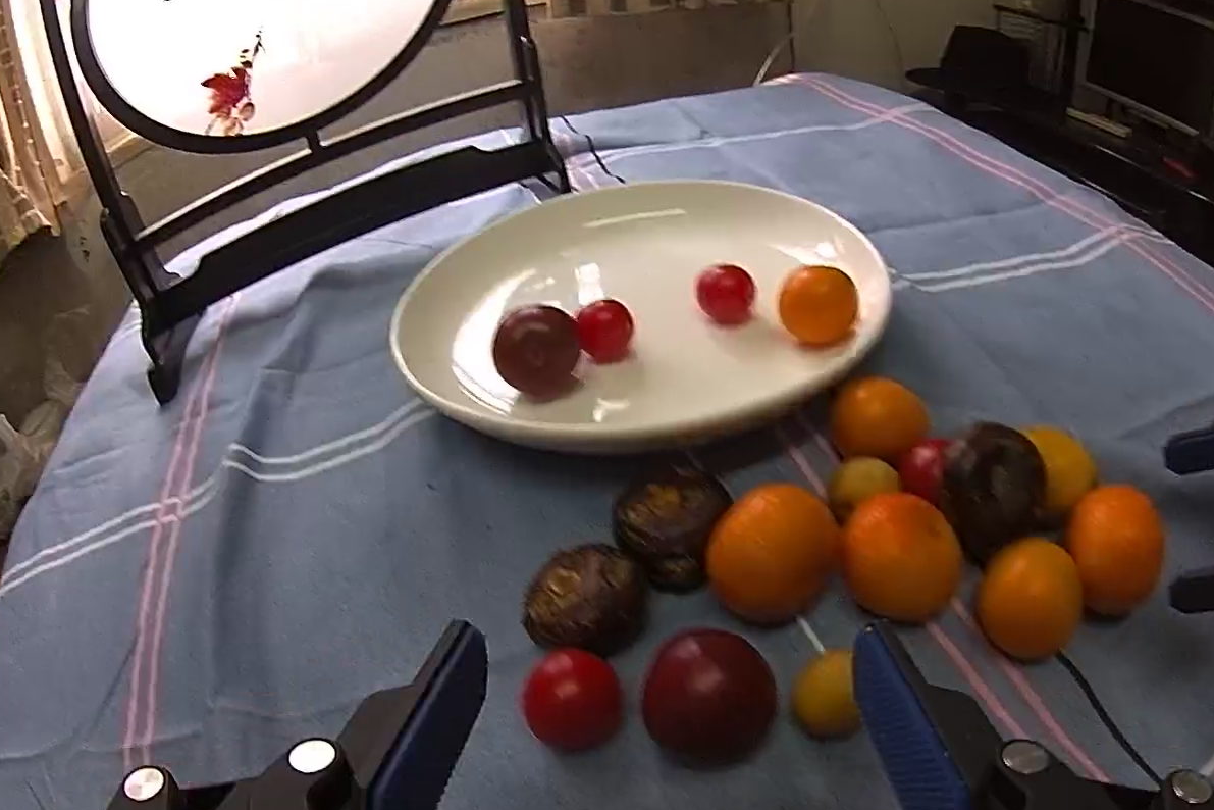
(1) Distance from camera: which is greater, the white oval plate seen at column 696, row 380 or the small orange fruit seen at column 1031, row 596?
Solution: the white oval plate
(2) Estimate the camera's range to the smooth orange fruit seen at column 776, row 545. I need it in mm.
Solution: approx. 185mm
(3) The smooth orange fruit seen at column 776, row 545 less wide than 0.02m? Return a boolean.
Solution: false
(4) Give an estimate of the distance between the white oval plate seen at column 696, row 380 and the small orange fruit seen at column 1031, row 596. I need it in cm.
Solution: approx. 17.4cm
